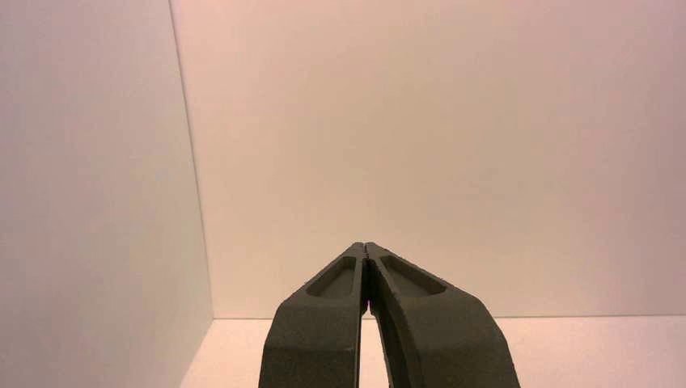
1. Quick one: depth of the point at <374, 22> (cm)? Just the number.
44.0
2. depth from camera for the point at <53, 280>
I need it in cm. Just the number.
28.5
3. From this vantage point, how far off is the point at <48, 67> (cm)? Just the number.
27.7
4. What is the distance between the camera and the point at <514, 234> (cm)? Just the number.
53.7
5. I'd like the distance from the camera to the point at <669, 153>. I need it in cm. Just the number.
48.7
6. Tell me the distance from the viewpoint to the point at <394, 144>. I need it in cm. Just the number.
49.3
